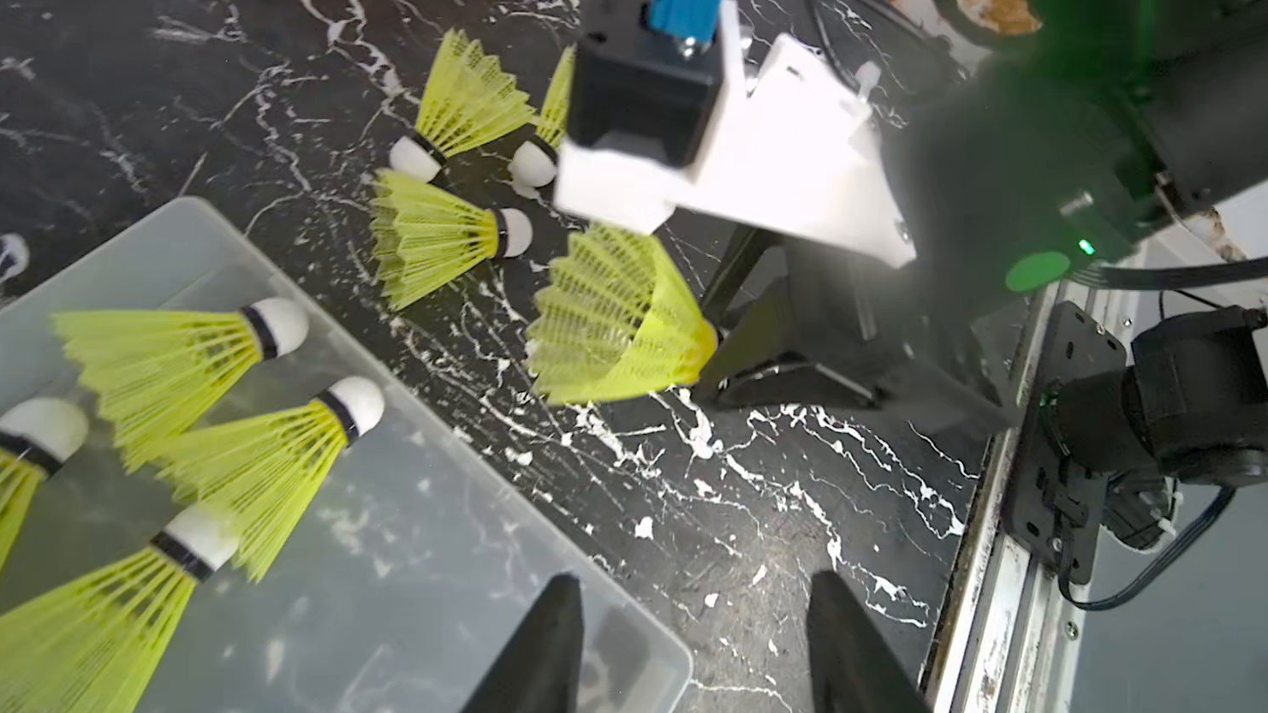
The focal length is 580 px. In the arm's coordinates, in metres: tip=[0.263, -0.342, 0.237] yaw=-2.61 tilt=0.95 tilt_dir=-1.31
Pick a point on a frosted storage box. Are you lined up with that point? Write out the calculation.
Frosted storage box: pixel (429, 621)
Going straight down, the gripper lands at: (544, 576)
Error right in the picture ~ -0.050 m
Error up in the picture ~ -0.017 m
Picture right, in the arm's axes = (cos(yaw), sin(yaw)) = (cos(-2.61), sin(-2.61)) = (-0.862, -0.507)
Picture up, in the arm's axes = (-sin(yaw), cos(yaw)) = (0.507, -0.862)
Move = error right * picture right + error up * picture up = -0.050 * (-0.862, -0.507) + (-0.017) * (0.507, -0.862) = (0.034, 0.040) m
Goal = tip + move = (0.263, -0.342) + (0.034, 0.040) = (0.297, -0.302) m
Length of the move = sqrt(0.034**2 + 0.040**2) = 0.052 m
Lined up (within 0.02 m)? 0.052 >= 0.02, so no
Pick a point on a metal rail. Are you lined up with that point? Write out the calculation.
Metal rail: pixel (1009, 576)
Going straight down, the gripper lands at: (544, 576)
Error right in the picture ~ 0.298 m
Error up in the picture ~ -0.004 m
Picture right, in the arm's axes = (cos(yaw), sin(yaw)) = (cos(-2.61), sin(-2.61)) = (-0.862, -0.507)
Picture up, in the arm's axes = (-sin(yaw), cos(yaw)) = (0.507, -0.862)
Move = error right * picture right + error up * picture up = 0.298 * (-0.862, -0.507) + (-0.004) * (0.507, -0.862) = (-0.259, -0.148) m
Goal = tip + move = (0.263, -0.342) + (-0.259, -0.148) = (0.004, -0.490) m
Length of the move = sqrt((-0.259)**2 + (-0.148)**2) = 0.298 m
Lined up (within 0.02 m)? 0.298 >= 0.02, so no
